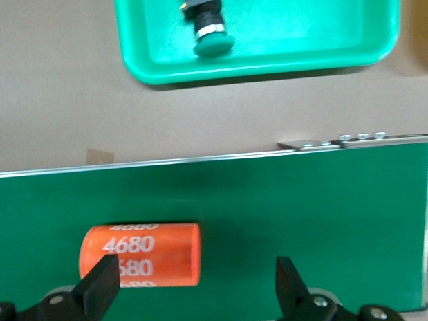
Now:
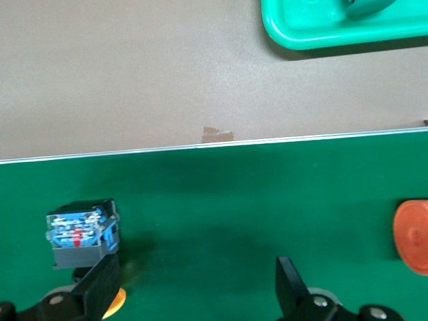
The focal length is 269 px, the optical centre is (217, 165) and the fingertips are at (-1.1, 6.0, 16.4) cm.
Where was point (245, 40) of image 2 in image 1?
[117, 72]
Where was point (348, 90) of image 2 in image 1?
[210, 116]
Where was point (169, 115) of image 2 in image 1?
[55, 138]
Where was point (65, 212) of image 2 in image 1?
out of view
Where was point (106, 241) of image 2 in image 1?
out of view
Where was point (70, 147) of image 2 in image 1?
out of view
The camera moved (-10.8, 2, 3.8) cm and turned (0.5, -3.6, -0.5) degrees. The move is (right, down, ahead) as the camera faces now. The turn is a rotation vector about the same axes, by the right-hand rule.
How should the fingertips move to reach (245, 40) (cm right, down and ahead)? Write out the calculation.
Same point in image 1: (117, 72)
Lens distortion: small
Corrected for the turn = (117, 72) rotated by (-0.5, 3.6, 0.5) degrees = (137, 76)
Disparity in x = 137 - 245 = -108 px
Pixels from centre = 137 - 217 = -80 px
Depth = (focal length × move right - pixels from centre × move ahead) / disparity = (269 × (-10.8) - (-80) × 3.8) / (-108) = (-2905.2 - (-304)) / (-108) = -2601.2 / (-108) = 24.1 cm
Right of the camera ≈ 2.6 cm
Down from the camera ≈ -11.4 cm
From the fingertips = (right, down, depth) - fingertips = (2.6, -11.4, 24.1) - (-1.1, 6.0, 16.4) = (3.7, -17.4, 7.7) cm
Between the fingers? no
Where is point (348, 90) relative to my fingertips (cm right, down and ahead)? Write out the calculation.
Same point in image 1: (210, 116)
Lens distortion: small
Corrected for the turn = (210, 116) rotated by (-0.5, 3.6, 0.5) degrees = (227, 118)
Disparity in x = 227 - 348 = -121 px
Pixels from centre = 227 - 217 = 10 px
Depth = (focal length × move right - pixels from centre × move ahead) / disparity = (269 × (-10.8) - 10 × 3.8) / (-121) = (-2905.2 - 38) / (-121) = -2943.2 / (-121) = 24.3 cm
Right of the camera ≈ 12.1 cm
Down from the camera ≈ -6.9 cm
From the fingertips = (right, down, depth) - fingertips = (12.1, -6.9, 24.3) - (-1.1, 6.0, 16.4) = (13.2, -12.9, 7.9) cm
Between the fingers? no
